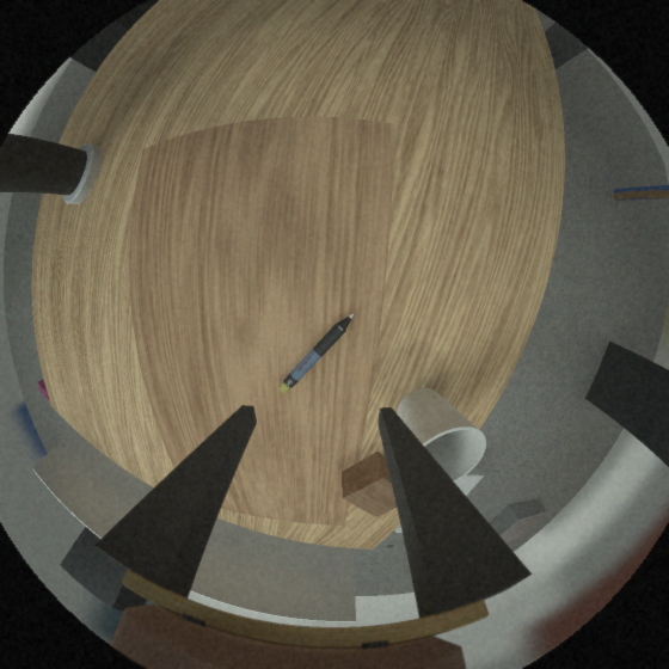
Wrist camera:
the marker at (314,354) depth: 20.2 centimeters
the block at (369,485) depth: 21.0 centimeters
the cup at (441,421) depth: 15.9 centimeters
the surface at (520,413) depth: 110.0 centimeters
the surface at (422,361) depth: 21.5 centimeters
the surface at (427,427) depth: 16.1 centimeters
